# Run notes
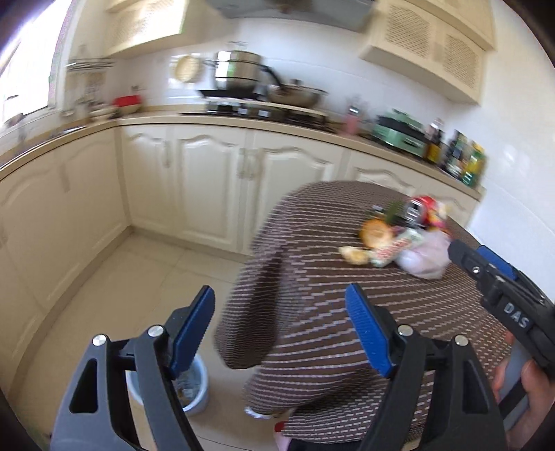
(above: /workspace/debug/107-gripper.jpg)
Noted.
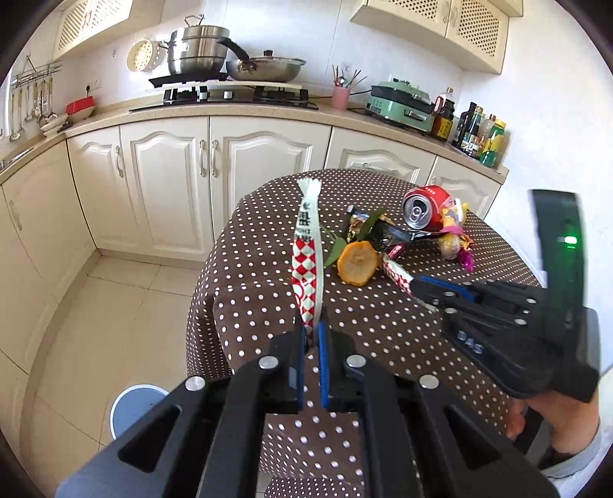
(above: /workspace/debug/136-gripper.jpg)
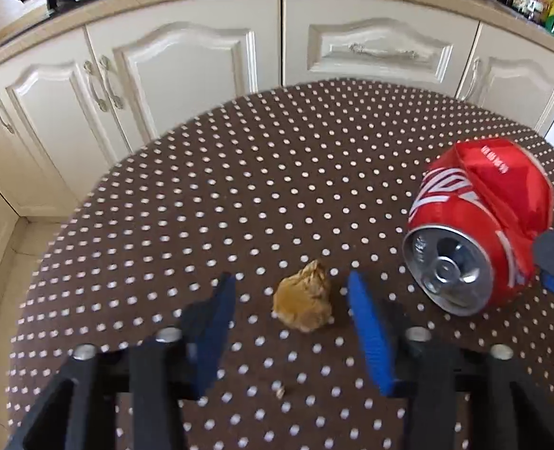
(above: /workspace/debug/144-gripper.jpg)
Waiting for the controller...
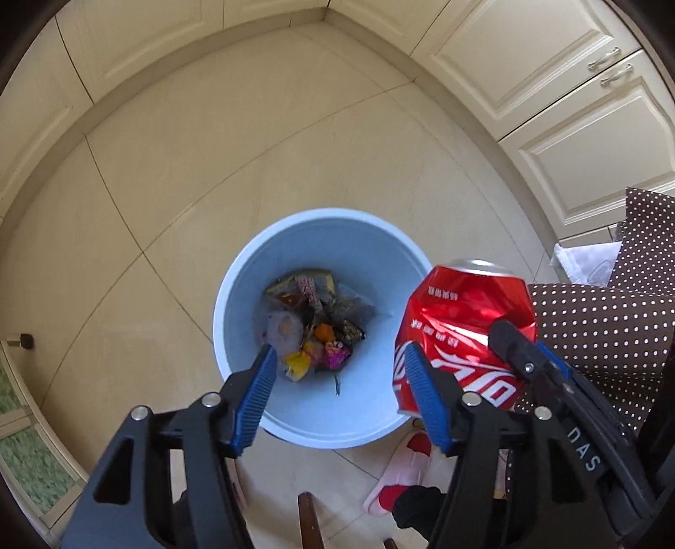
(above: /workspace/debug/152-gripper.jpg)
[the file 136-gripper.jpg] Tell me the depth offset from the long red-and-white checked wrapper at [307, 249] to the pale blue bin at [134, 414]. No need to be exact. 324 mm
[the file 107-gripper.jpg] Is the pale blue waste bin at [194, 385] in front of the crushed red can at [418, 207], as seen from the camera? no
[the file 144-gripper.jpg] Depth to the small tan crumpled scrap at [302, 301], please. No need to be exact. 128 mm
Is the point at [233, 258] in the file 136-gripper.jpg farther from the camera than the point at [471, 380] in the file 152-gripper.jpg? yes
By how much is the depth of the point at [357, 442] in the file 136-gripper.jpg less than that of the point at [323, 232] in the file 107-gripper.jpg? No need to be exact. 189 mm
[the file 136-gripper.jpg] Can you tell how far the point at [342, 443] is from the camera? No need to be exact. 115 mm
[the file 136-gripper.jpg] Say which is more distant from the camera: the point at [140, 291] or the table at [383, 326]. the point at [140, 291]
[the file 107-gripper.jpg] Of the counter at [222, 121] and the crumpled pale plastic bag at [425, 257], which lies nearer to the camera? the crumpled pale plastic bag
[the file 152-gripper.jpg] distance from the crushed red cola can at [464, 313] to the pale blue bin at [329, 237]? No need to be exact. 201 mm
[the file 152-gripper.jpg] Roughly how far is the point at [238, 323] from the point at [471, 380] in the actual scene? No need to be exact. 247 mm
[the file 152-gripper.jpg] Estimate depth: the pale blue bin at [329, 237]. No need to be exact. 307 mm
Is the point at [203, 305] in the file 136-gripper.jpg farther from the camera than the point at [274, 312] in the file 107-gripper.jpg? no
